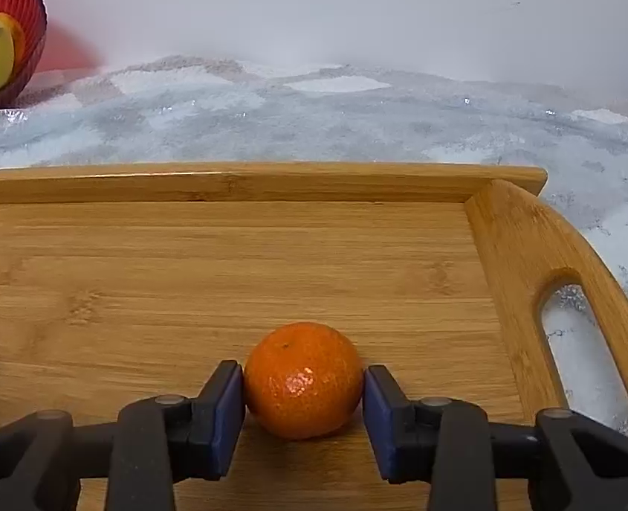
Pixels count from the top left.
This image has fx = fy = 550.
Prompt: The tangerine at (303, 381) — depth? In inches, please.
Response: 5.4 in.

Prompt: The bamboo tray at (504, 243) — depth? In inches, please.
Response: 9.1 in.

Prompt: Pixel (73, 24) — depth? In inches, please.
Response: 21.8 in.

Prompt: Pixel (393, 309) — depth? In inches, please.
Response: 8.4 in.

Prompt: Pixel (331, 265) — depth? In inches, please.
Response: 9.2 in.

